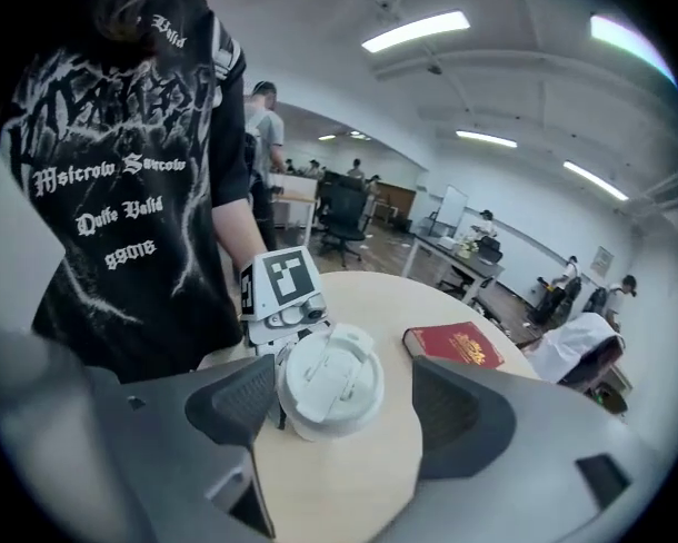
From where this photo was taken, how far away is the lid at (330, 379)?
0.10 metres.
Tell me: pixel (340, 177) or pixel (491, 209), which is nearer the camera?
Pixel (340, 177).
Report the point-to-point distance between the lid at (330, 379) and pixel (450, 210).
4.78 metres.
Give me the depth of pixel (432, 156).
4.13 metres.
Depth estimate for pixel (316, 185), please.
2.92 metres.
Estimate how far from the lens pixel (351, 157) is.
5.06 metres.
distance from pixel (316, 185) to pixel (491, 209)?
4.26 metres.
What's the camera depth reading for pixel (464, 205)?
3.75 metres.
